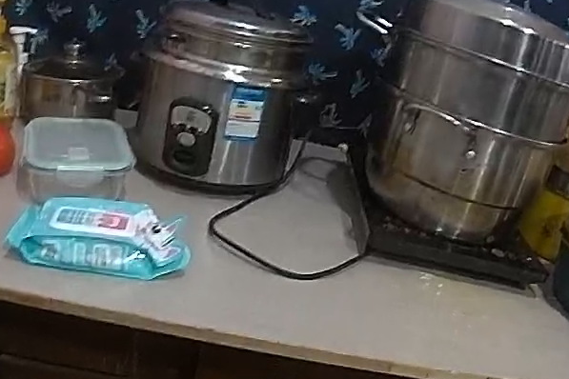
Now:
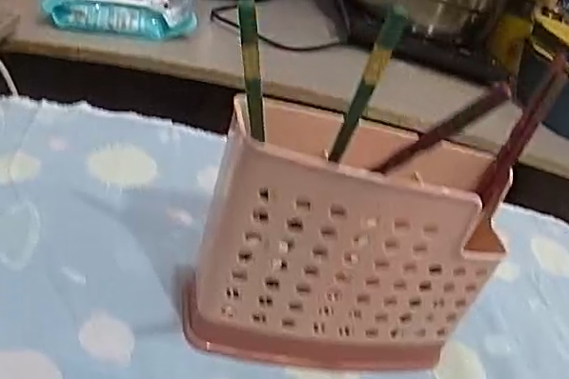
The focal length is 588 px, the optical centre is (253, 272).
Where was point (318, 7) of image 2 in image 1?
[332, 193]
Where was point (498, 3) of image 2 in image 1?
[535, 191]
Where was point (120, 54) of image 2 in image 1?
[99, 309]
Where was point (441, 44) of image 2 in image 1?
[470, 246]
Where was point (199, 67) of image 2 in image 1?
[190, 324]
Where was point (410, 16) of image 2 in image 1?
[435, 216]
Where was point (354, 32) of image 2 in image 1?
[372, 238]
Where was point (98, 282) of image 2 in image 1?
out of view
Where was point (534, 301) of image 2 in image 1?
out of view
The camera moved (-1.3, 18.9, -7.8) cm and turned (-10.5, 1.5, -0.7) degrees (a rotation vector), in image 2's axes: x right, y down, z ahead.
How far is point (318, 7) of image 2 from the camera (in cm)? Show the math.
In image 1: (332, 193)
Lens distortion: too large to triangulate
Depth ≈ 100.6 cm
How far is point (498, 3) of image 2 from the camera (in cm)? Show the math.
In image 1: (535, 191)
Lens distortion: too large to triangulate
Depth ≈ 83.3 cm
